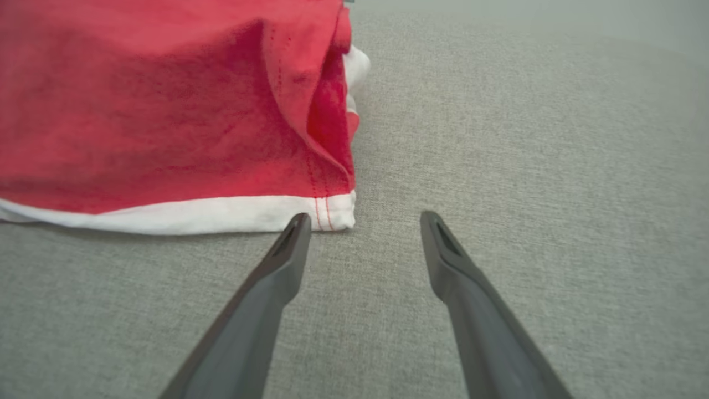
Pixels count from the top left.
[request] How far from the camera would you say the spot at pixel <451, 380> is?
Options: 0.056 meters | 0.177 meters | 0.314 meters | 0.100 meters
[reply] 0.100 meters
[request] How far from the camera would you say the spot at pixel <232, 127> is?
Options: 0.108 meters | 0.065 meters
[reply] 0.108 meters
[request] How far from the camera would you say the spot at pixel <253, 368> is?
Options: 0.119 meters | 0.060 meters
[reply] 0.060 meters
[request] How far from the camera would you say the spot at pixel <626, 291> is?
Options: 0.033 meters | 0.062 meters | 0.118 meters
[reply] 0.118 meters
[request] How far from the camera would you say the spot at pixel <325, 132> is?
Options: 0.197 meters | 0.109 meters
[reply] 0.109 meters
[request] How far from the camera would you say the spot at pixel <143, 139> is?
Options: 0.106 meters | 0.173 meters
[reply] 0.106 meters
